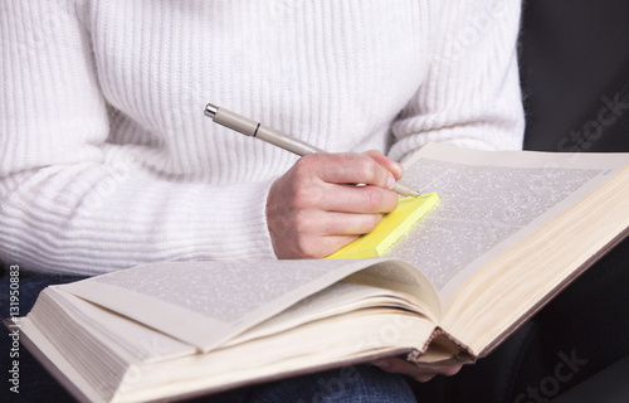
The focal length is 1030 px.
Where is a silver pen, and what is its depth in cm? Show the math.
Pixel: (277, 139)
Edges: (206, 108), (418, 194)
Span in pixels = √((418 − 206)² + (194 − 108)²) = 229 px
Real span ≈ 13.8 cm
Depth = focal length × real span ÷ span in pixels = 1030 × 13.8 ÷ 229 = 62.1 cm
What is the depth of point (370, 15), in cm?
71.0
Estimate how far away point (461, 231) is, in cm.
56.0
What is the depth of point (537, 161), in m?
0.612
